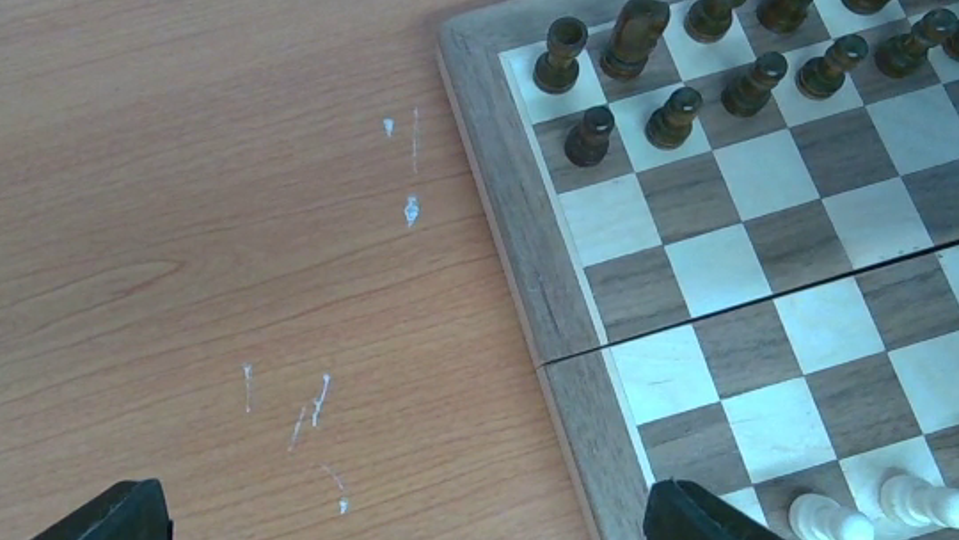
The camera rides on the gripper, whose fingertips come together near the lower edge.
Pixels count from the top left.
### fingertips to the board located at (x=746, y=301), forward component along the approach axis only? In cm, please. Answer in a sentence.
For the fingertips to be even with the board located at (x=746, y=301), the arm must advance 14.9cm.

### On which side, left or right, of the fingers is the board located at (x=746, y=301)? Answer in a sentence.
From the hand's current position, the board located at (x=746, y=301) is to the right.

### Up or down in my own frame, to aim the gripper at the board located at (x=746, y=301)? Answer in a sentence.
For pointing at the board located at (x=746, y=301), the required vertical shift in the gripper's own frame is down.

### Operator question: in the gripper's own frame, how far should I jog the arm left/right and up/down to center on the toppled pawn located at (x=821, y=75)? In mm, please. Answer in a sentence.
Aligning the claw with the toppled pawn located at (x=821, y=75) in gripper coordinates takes 152mm right and 31mm up.

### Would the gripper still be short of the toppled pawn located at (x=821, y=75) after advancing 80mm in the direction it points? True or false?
True

